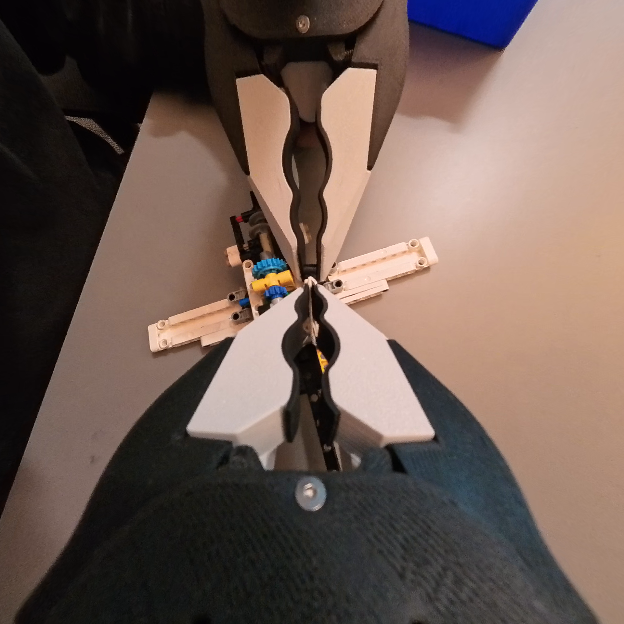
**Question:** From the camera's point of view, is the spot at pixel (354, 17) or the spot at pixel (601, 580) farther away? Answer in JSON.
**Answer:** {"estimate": "spot at pixel (601, 580)"}

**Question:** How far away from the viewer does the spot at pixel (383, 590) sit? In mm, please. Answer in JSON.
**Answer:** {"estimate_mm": 39}

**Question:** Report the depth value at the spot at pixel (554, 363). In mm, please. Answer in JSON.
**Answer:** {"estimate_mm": 188}

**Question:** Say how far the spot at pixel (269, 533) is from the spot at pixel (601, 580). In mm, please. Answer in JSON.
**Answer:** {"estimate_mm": 269}

